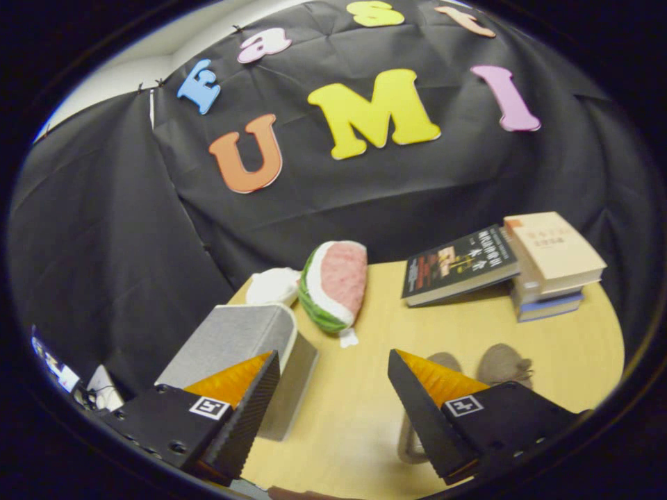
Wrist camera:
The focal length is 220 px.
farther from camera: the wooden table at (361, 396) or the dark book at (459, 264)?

The dark book.

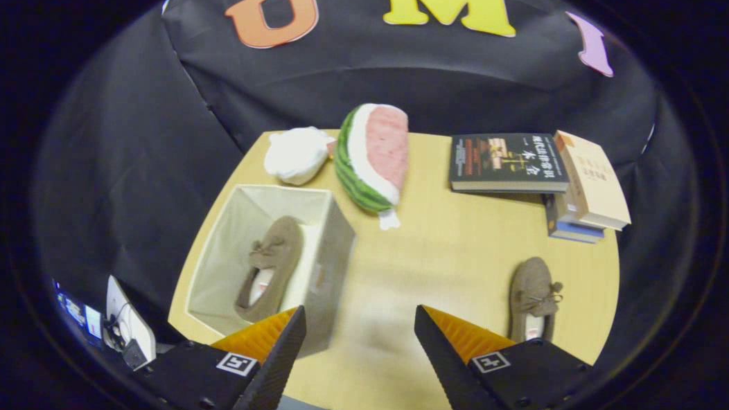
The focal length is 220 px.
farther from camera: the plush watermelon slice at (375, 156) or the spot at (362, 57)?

The spot at (362, 57).

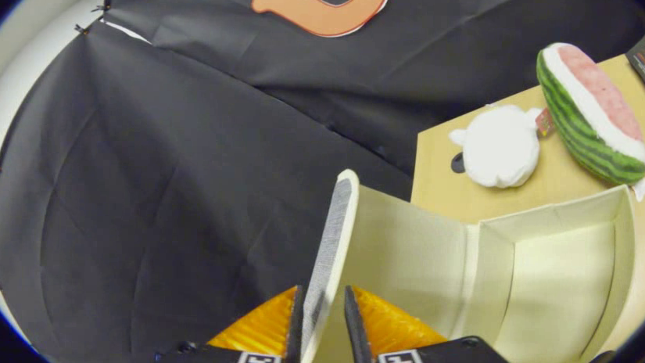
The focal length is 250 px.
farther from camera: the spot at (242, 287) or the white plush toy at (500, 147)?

The spot at (242, 287).

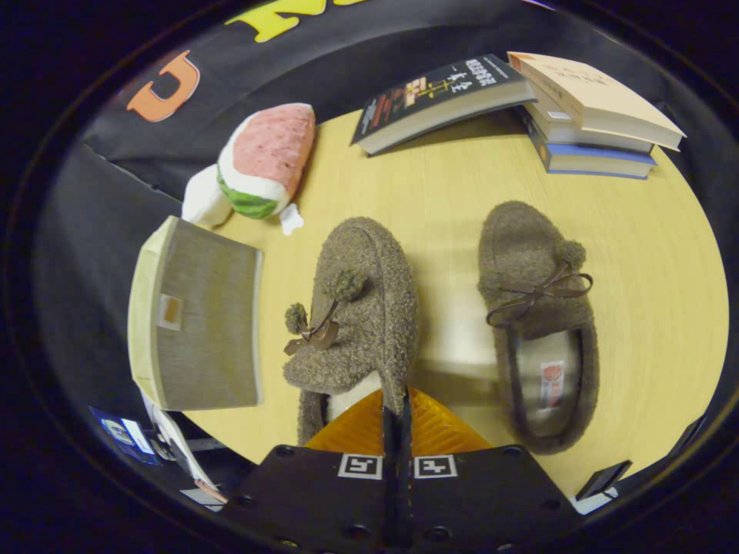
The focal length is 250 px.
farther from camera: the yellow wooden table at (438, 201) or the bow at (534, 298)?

The yellow wooden table.

